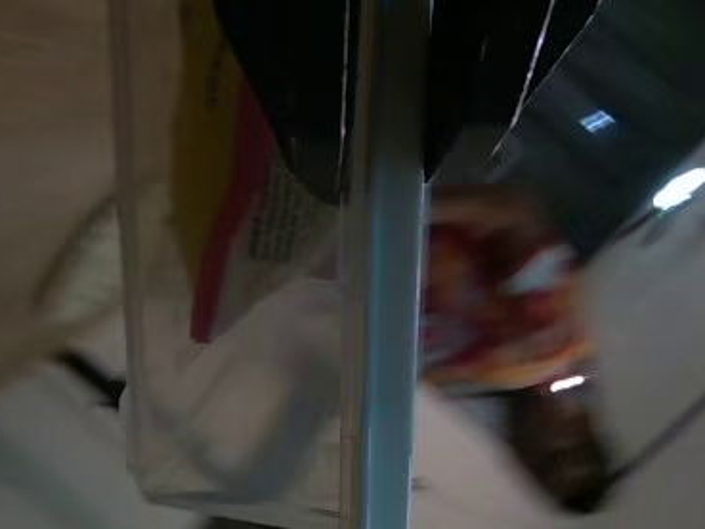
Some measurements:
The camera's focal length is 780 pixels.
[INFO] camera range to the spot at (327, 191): 10 cm
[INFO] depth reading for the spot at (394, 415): 12 cm
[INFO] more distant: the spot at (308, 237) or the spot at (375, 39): the spot at (308, 237)
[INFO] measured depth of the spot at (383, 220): 10 cm
